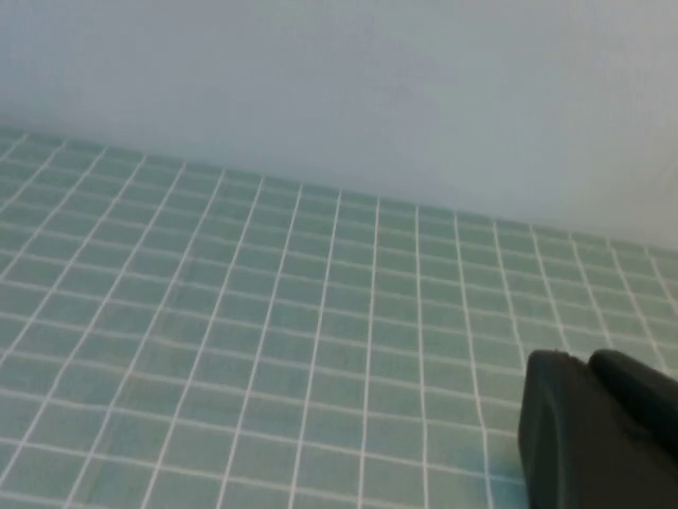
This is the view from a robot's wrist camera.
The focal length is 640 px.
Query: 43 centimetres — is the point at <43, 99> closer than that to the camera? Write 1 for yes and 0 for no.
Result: 0
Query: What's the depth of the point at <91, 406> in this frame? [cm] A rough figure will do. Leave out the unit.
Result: 50
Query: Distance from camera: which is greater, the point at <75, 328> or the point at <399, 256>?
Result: point at <399, 256>
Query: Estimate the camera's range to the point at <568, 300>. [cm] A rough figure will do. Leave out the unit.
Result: 69
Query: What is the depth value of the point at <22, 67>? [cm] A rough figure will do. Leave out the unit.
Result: 77
